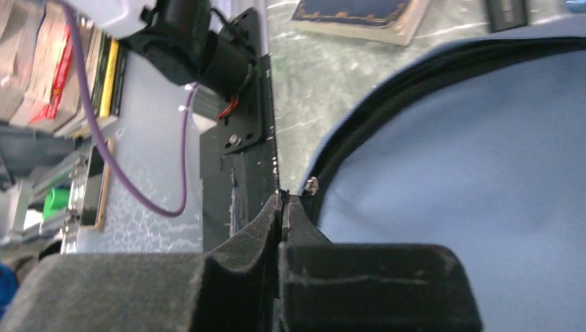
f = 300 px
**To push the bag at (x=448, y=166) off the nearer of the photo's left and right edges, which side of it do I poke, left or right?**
left

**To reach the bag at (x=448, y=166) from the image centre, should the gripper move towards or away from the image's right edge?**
towards

